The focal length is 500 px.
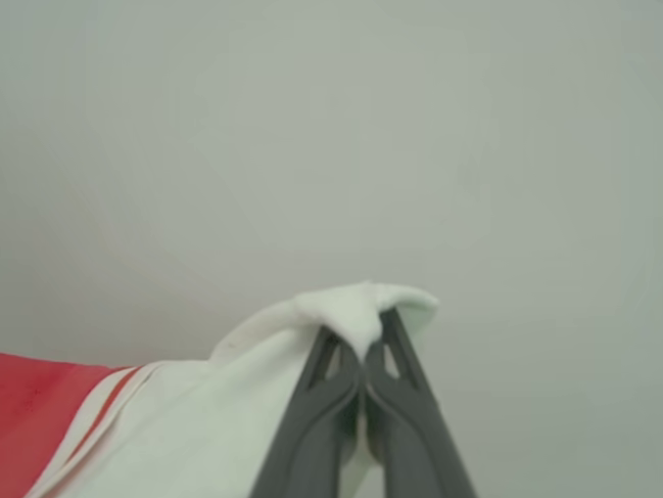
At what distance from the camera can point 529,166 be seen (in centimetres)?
32.8

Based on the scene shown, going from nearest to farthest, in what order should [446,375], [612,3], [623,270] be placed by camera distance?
[612,3]
[623,270]
[446,375]

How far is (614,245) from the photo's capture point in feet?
1.07

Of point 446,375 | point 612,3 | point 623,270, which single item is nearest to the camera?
point 612,3

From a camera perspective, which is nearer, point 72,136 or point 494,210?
point 494,210

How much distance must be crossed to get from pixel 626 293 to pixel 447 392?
14.8cm

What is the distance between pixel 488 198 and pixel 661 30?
0.14 m

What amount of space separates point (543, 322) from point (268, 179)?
22.6cm

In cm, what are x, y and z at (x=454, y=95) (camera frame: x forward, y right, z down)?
(32.8, 8.0, -10.0)

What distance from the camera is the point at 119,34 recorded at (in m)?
0.37

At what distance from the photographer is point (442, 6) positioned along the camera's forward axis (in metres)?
0.32

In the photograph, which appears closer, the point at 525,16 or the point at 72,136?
the point at 525,16

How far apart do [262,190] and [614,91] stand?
0.24 meters

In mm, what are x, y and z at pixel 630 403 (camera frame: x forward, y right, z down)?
(348, 223, 114)

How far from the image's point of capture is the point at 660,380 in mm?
341

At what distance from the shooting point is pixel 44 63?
0.39m

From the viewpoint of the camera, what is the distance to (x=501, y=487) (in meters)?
0.39

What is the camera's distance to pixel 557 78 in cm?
31.1

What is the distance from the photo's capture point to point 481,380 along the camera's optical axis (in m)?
0.37

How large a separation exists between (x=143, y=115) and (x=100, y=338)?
19.9 cm

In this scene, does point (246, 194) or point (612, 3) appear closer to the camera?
point (612, 3)

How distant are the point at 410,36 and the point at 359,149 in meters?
0.08

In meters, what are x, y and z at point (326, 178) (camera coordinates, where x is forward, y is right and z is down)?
(0.361, -0.003, -0.050)
